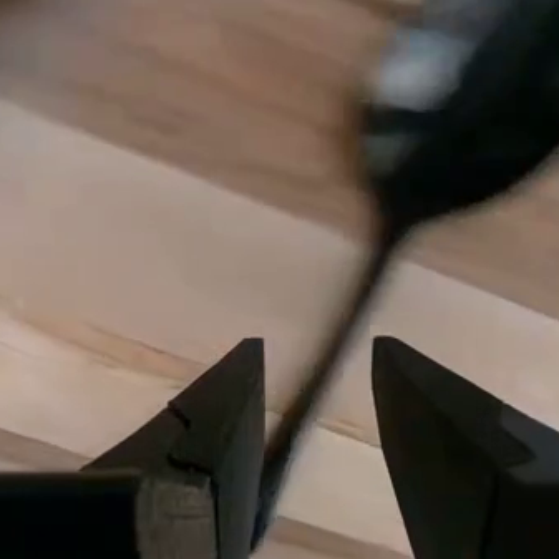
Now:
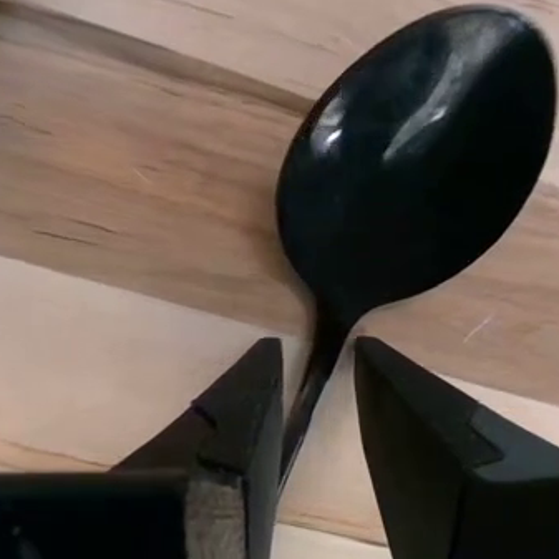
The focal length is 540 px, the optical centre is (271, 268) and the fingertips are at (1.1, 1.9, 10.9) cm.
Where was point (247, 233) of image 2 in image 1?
[322, 133]
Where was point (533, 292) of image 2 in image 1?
out of view
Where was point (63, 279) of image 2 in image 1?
[151, 165]
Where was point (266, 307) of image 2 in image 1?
[333, 209]
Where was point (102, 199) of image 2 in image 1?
[192, 88]
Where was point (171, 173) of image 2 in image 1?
[257, 65]
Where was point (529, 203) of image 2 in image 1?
out of view
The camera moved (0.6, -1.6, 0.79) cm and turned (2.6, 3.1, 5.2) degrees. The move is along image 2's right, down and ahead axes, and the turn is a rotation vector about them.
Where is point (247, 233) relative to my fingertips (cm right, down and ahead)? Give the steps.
Same point in image 1: (322, 133)
Lens distortion: small
Without the rotation = (322, 133) rotated by (-2.6, -3.1, -5.2) degrees = (281, 156)
Shift in y = 156 − 233 = -77 px
Pixels from centre = 156 − 268 = -112 px
Depth = (focal length × move down − pixels from centre × move ahead) ÷ shift = (540 × (-1.6) − (-112) × 0.79) ÷ (-77) = (-864 − (-88.48)) ÷ (-77) = -775.52 ÷ (-77) = 10.1 cm
Right of the camera = (x − centre x) × depth ÷ focal length = (247 − 271) × 10.1 ÷ 540 = -0.4 cm
Down from the camera = (y − centre y) × depth ÷ focal length = (233 − 268) × 10.1 ÷ 540 = -0.7 cm
Offset = (right, down, depth) − fingertips = (-0.4, -0.7, 10.1) − (1.1, 1.9, 10.9) = (-1.5, -2.6, -0.8) cm
Is that point where the fingertips would close? no
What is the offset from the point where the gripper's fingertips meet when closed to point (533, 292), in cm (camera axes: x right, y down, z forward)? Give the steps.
Same point in image 1: out of view, so can't triangulate
Depth ≈ 10.5 cm
Right of the camera = (x − centre x) × depth ÷ focal length = (533 − 271) × 10.5 ÷ 540 = 5.1 cm
Down from the camera = (y − centre y) × depth ÷ focal length = (292 − 268) × 10.5 ÷ 540 = 0.5 cm
Offset = (right, down, depth) − fingertips = (5.1, 0.5, 10.5) − (1.1, 1.9, 10.9) = (4.0, -1.4, -0.4) cm
Is that point where the fingertips would close? maybe
